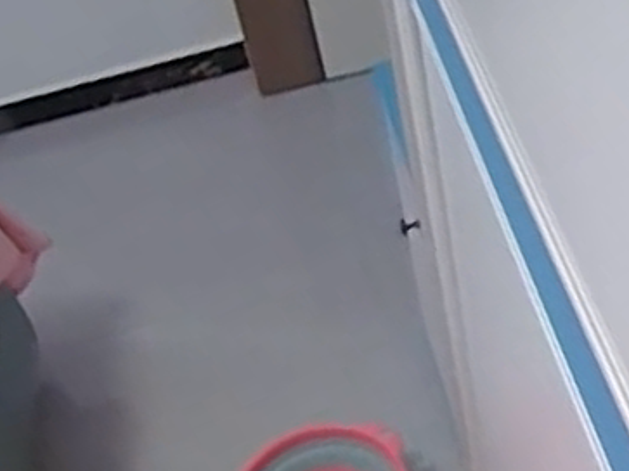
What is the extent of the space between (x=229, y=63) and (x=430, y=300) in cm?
139.4

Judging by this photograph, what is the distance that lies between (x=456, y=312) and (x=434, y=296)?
6.7 centimetres

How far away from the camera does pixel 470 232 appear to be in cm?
138.0

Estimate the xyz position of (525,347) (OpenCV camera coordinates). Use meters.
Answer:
(0.286, 0.151, 1.487)

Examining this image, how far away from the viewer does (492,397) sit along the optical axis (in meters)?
1.559

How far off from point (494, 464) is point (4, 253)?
0.962 metres

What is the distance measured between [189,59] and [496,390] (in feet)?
4.939

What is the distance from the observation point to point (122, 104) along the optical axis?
2926 millimetres

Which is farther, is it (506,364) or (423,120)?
(506,364)

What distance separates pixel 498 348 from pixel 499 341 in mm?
14

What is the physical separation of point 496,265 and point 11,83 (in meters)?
1.712

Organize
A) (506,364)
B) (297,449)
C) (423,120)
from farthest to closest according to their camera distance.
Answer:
(297,449), (506,364), (423,120)

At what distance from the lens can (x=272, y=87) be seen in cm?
279.8

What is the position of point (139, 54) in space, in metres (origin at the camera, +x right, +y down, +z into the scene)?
(-0.428, -0.441, 2.711)

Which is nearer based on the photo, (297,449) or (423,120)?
(423,120)

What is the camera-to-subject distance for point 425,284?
5.194 feet

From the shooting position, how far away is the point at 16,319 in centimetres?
192.9

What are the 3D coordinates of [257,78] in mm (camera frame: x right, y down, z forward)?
(-145, -398, 2824)

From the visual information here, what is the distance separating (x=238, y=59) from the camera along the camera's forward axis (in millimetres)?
2800

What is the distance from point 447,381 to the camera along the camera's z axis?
1.568 meters

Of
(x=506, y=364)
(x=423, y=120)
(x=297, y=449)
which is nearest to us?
(x=423, y=120)

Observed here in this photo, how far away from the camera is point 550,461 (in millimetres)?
1597
